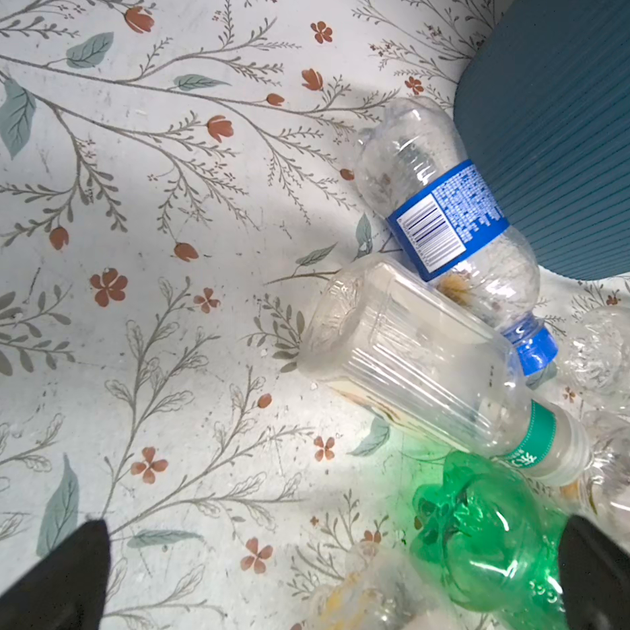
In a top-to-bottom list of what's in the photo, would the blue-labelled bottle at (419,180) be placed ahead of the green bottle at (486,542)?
Yes.
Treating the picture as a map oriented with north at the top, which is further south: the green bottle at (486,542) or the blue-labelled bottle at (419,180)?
The green bottle.
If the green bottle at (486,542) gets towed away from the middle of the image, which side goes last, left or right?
Left.
